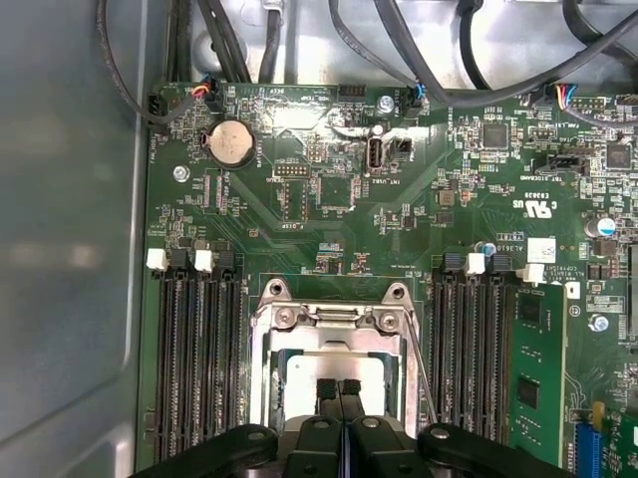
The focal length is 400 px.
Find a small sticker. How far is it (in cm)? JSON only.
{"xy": [541, 248], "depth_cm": 18.2}
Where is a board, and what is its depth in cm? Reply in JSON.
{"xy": [464, 181], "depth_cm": 18.3}
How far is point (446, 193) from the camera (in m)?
0.181
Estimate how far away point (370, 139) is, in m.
0.172
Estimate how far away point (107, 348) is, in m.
0.160
